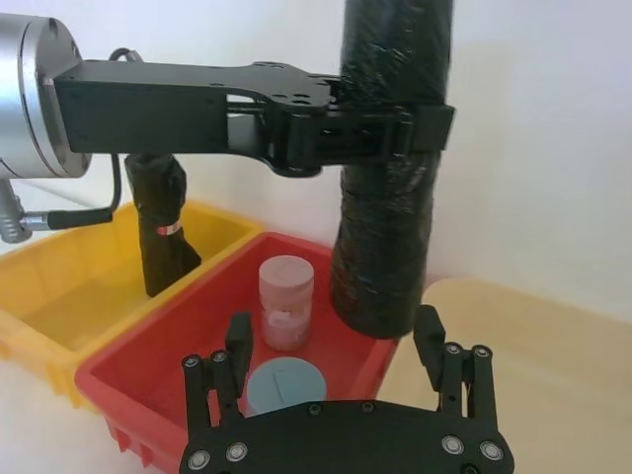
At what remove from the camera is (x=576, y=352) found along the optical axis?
0.353m

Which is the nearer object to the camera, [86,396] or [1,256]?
[86,396]

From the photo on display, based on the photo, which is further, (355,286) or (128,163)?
(128,163)

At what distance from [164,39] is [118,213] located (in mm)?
203

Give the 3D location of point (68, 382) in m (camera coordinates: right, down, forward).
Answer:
(-0.186, 0.109, 0.287)

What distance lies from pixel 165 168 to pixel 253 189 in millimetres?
122

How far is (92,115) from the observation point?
0.130 meters

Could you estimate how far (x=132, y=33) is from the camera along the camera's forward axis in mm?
436

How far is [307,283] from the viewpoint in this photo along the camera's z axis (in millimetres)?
343

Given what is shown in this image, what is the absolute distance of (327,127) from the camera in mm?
133

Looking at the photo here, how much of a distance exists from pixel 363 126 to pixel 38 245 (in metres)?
0.381

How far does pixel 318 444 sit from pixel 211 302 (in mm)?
277

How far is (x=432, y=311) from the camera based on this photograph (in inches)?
6.72

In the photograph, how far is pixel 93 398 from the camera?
24.2 cm

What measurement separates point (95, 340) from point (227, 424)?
216 mm

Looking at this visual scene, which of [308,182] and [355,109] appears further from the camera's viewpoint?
[308,182]

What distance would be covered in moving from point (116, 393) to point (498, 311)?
32.8 centimetres

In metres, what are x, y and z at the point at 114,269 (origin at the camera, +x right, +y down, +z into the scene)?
(-0.243, 0.038, 0.460)

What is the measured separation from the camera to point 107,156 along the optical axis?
0.543 meters

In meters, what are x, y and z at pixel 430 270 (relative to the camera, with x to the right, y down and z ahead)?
(0.116, 0.034, 0.400)

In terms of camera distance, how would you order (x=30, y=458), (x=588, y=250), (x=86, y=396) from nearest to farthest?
(x=86, y=396) → (x=30, y=458) → (x=588, y=250)

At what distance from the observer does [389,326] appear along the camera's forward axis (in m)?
0.203

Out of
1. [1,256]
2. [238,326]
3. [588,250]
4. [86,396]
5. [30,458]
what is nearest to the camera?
[238,326]
